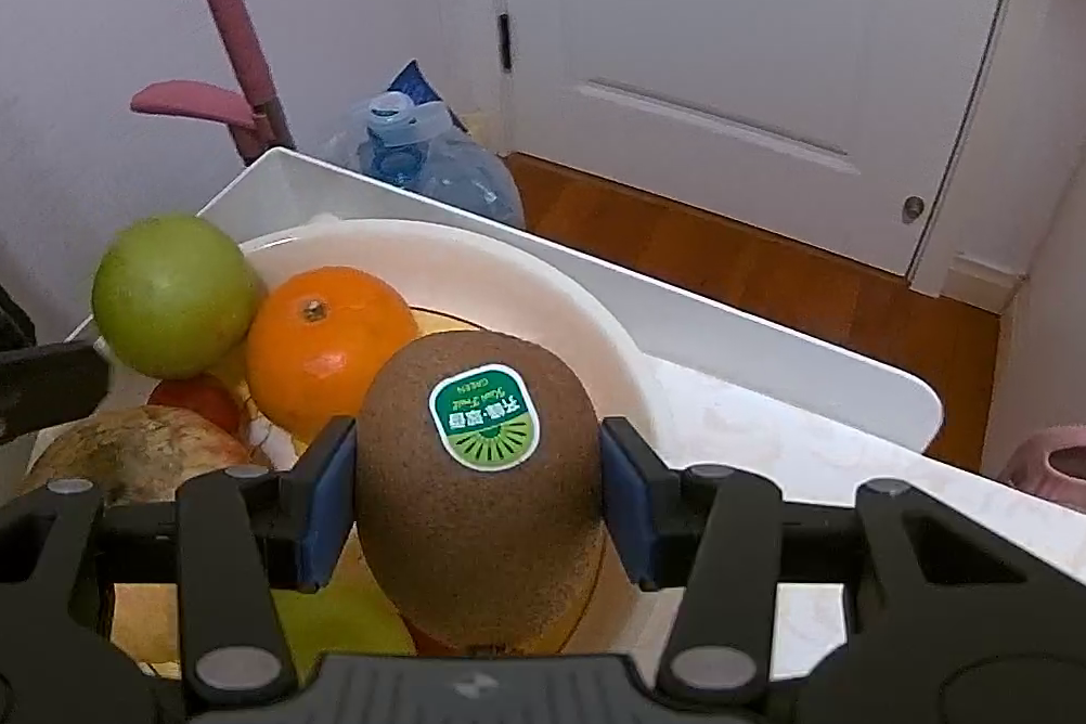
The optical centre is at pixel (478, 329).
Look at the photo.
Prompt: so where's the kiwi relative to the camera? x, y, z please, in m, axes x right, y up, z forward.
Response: (0.001, -0.040, 0.118)

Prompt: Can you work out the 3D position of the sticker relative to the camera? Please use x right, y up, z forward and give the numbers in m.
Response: (0.002, -0.025, 0.127)

